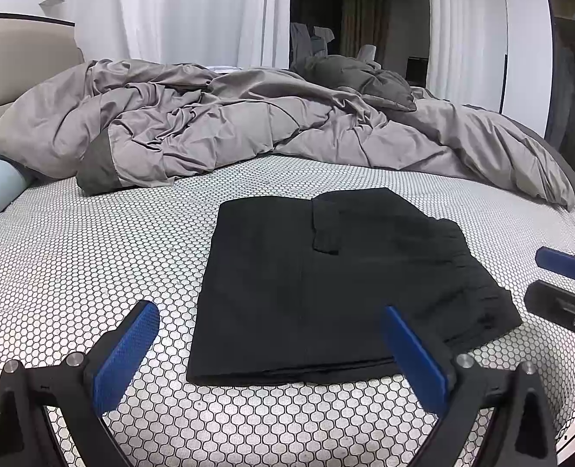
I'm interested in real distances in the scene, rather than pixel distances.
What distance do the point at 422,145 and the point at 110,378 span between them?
810 millimetres

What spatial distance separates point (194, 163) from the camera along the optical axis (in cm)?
56.2

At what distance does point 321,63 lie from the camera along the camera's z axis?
0.849 m

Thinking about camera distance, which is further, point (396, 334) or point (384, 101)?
point (384, 101)

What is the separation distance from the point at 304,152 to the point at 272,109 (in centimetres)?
15.4

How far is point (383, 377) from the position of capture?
0.668 ft

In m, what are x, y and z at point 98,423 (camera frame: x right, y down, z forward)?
(-0.047, 0.048, 0.041)

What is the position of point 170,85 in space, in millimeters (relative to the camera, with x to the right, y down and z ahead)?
(-386, -497, 730)

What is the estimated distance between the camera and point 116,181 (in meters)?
0.453

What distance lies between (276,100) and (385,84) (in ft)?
1.284

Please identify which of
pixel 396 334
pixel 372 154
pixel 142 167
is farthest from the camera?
pixel 372 154

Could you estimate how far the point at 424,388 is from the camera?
0.071 metres

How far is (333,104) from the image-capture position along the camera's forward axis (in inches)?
30.11

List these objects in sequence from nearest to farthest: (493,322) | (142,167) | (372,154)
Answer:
1. (493,322)
2. (142,167)
3. (372,154)

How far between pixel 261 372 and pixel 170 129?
620mm

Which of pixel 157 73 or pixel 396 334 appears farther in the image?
pixel 157 73

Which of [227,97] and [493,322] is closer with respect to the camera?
[493,322]

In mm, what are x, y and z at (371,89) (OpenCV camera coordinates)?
(291, -486, 779)

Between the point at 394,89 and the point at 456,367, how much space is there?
36.59 inches

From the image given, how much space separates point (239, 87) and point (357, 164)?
1.454ft

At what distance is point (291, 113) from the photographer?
0.718 meters

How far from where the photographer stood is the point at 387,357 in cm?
20.4

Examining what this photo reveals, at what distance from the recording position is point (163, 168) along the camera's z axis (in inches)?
20.21
